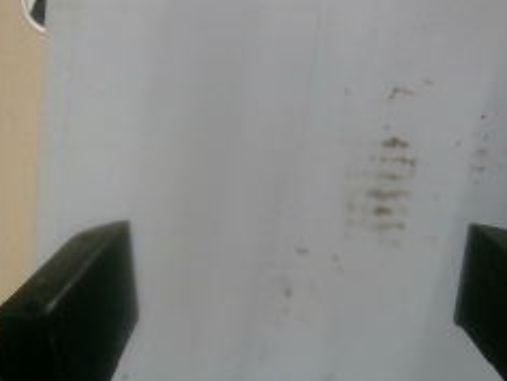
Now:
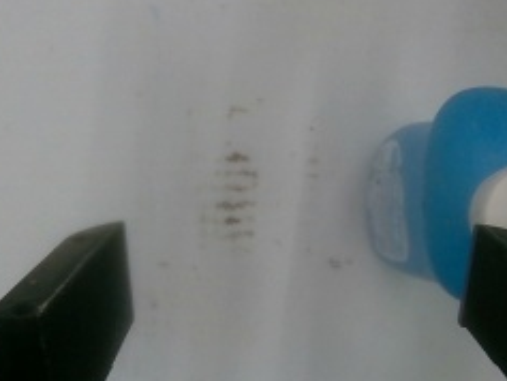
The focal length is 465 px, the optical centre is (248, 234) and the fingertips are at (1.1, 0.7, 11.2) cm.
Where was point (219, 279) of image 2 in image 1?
[361, 272]
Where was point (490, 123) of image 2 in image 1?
out of view
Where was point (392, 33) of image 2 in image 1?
out of view
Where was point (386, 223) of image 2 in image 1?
out of view
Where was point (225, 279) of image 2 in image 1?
[368, 272]
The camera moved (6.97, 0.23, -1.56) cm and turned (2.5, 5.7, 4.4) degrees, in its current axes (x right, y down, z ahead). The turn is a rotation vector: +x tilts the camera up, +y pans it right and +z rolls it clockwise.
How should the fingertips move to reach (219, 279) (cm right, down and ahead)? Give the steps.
In image 1: (361, 272)
Lens distortion: small
With the camera's turn undone = (361, 272) rotated by (-2.5, -5.7, -4.4) degrees = (317, 285)
Disparity in x = 317 - 219 = 98 px
Pixels from centre = 317 - 248 = 69 px
Depth = (focal length * move right - pixels from centre * move ahead) / disparity = (465 * 6.97 - 69 * (-1.56)) / 98 = (3241.05 - (-107.64)) / 98 = 3348.69 / 98 = 34.2 cm
Right of the camera = (x - centre x) * depth / focal length = (219 - 248) * 34.2 / 465 = -2.1 cm
Down from the camera = (y - centre y) * depth / focal length = (279 - 234) * 34.2 / 465 = 3.3 cm
From the fingertips = (right, down, depth) - fingertips = (-2.1, 3.3, 34.2) - (1.1, 0.7, 11.2) = (-3.2, 2.6, 23.0) cm
Would closing now pinch that exact spot? no
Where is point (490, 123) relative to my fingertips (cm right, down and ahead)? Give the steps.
In image 1: out of view, so can't triangulate
Depth by eye ~ 16.4 cm
Right of the camera = (x - centre x) * depth / focal length = (490 - 248) * 16.4 / 465 = 8.5 cm
Down from the camera = (y - centre y) * depth / focal length = (123 - 234) * 16.4 / 465 = -3.9 cm
From the fingertips = (right, down, depth) - fingertips = (8.5, -3.9, 16.4) - (1.1, 0.7, 11.2) = (7.4, -4.6, 5.2) cm
Would closing now pinch that exact spot? no
